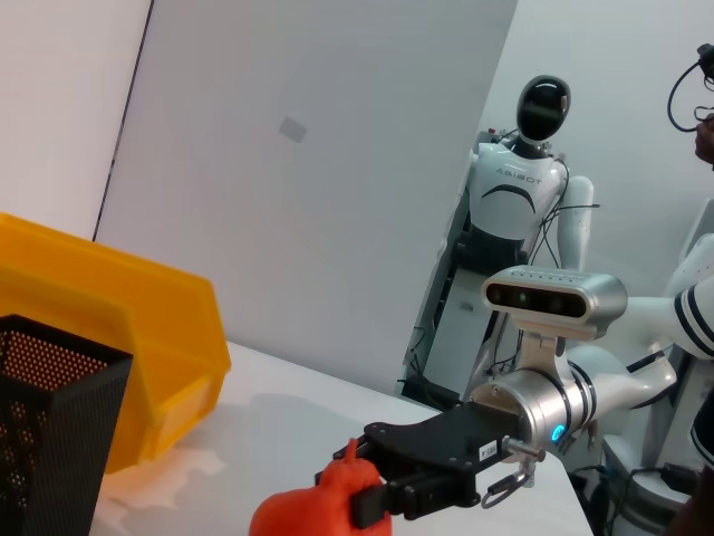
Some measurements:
Question: Which one is closer up, pixel 89,156 or pixel 26,35?
Answer: pixel 26,35

Question: Along the viewing direction, how far away is pixel 701,262?
Answer: 234.9 centimeters

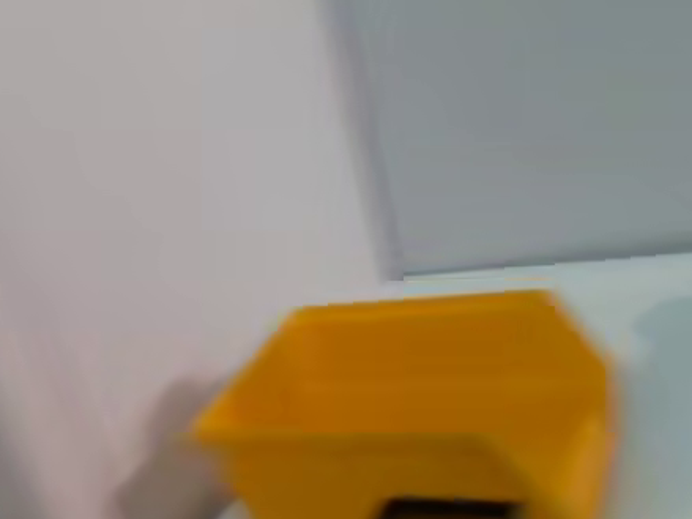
Question: Which one is closer up, pixel 363,444 or pixel 599,98?
Answer: pixel 363,444

Question: Along the viewing direction, how far away is pixel 426,234?
Answer: 91.8 centimeters

